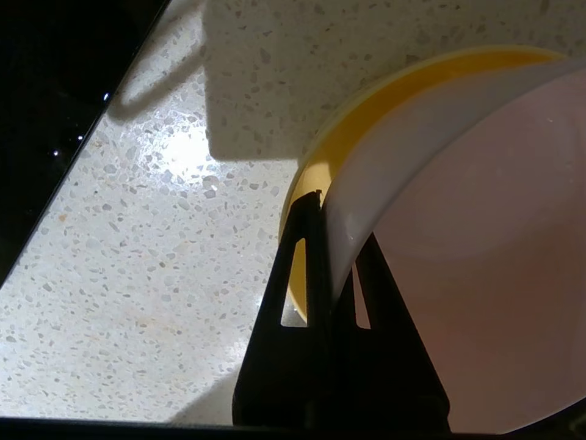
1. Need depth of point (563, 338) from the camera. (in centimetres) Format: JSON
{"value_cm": 14.5}
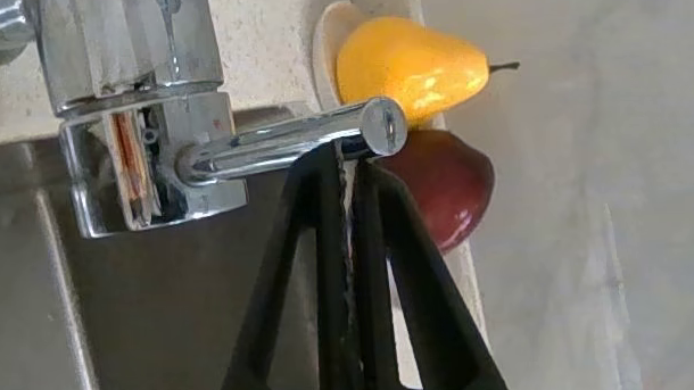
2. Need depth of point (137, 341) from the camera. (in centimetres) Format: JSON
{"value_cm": 51.0}
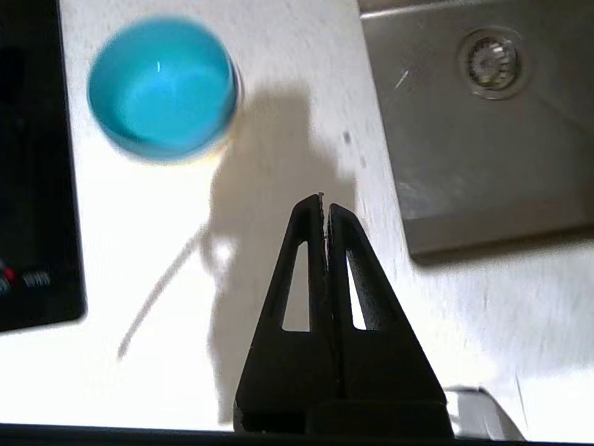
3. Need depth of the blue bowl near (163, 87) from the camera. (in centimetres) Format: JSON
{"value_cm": 34.6}
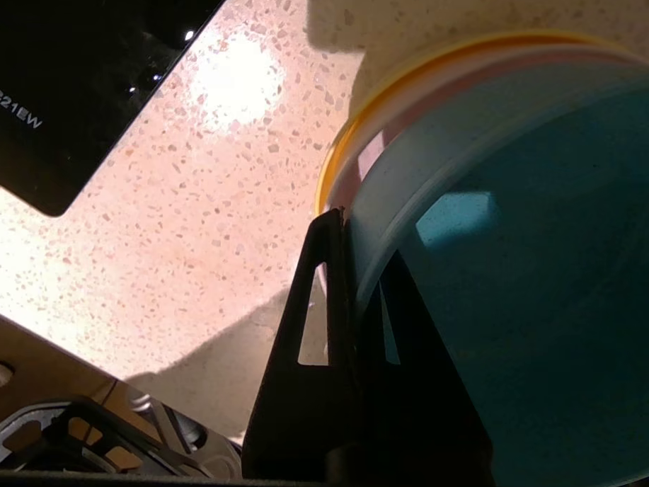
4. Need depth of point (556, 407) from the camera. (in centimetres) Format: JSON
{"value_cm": 16.3}
